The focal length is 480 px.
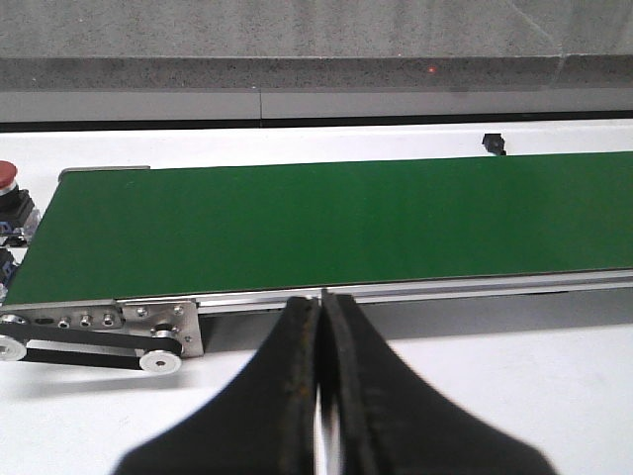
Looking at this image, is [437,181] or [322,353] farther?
[437,181]

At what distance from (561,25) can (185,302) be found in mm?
637

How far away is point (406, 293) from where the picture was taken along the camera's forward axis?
35.9 cm

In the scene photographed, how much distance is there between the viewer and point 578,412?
0.35 meters

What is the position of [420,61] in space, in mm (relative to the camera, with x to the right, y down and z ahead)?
(124, -184, 583)

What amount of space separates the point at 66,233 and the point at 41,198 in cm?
16.7

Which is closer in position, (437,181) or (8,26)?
(437,181)

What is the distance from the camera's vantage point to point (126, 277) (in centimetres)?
34.8

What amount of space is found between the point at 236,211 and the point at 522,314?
26.0 cm

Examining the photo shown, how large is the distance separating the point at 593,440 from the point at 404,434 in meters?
0.35

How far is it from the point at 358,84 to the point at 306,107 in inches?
2.96

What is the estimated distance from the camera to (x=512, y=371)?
1.244ft

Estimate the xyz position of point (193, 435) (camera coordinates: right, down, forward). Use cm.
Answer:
(-1.6, 2.8, 6.2)

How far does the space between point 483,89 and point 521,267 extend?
327 mm

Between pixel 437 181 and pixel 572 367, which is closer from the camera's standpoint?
pixel 572 367

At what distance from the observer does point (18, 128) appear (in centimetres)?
60.9

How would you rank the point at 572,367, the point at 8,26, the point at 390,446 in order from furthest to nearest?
the point at 8,26 > the point at 572,367 > the point at 390,446

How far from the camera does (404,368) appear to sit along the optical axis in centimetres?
8.3

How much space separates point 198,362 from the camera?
14.85 inches

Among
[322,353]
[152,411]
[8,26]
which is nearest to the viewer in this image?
[322,353]

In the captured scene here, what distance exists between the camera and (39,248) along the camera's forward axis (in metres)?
0.37

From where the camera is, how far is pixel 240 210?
406mm

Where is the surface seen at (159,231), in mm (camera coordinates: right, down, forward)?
(-125, 12, 385)
